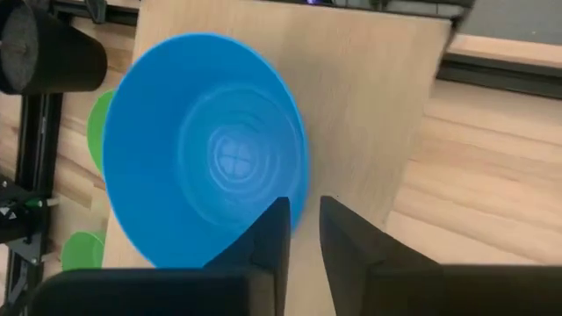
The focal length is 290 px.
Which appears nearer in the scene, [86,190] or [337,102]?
[337,102]

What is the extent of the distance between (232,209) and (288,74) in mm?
86

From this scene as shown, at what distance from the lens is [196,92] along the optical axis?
0.536 ft

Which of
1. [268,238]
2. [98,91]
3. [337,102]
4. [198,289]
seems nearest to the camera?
[198,289]

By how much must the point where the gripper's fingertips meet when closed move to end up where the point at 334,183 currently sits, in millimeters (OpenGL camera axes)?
(20, 6, -47)

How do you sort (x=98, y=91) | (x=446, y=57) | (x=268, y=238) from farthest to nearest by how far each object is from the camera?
(x=98, y=91)
(x=446, y=57)
(x=268, y=238)

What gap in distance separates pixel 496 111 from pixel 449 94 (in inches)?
1.58

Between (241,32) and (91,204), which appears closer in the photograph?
(241,32)

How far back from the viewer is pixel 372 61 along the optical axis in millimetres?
143

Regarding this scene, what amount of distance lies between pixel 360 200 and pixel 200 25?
0.145m

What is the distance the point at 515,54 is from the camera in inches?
9.02

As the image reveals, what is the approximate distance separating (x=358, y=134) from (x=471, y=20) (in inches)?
7.53

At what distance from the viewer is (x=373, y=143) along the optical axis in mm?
146

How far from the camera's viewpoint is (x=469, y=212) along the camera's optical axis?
25.6 centimetres

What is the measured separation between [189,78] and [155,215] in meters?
0.079

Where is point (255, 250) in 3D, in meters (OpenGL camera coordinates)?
(-0.005, -0.020, -0.064)

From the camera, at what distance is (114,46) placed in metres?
0.407

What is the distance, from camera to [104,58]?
16.19 inches

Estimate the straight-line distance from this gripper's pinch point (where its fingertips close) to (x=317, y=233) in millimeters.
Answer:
60

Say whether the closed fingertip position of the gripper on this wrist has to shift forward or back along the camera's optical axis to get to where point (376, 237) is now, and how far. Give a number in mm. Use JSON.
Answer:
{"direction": "back", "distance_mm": 37}

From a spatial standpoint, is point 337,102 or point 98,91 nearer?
point 337,102

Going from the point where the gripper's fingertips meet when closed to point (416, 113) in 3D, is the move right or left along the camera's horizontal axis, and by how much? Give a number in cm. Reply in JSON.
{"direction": "right", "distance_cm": 5.6}

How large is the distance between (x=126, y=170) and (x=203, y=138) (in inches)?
1.83

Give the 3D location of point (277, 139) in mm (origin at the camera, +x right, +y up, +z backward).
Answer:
(0, 12, -160)

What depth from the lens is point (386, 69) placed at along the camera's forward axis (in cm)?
14.0

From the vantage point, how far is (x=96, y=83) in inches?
16.43

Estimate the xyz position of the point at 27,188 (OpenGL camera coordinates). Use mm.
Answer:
(-435, -48, -489)
